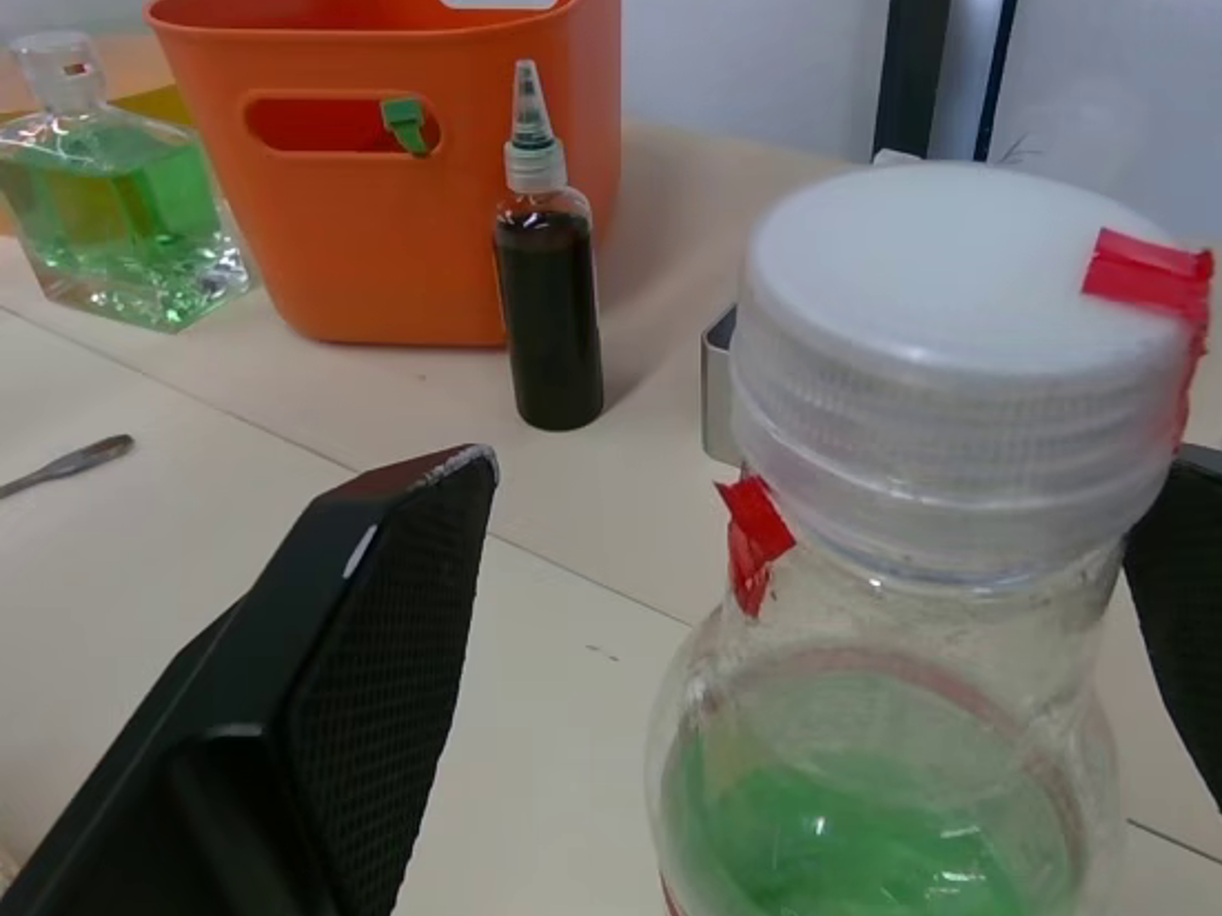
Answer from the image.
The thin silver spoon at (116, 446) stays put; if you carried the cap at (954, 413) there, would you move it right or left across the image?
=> Left
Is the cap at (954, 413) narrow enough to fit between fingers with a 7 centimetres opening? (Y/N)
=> Y
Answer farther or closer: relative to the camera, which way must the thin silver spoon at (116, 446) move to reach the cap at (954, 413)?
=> Closer
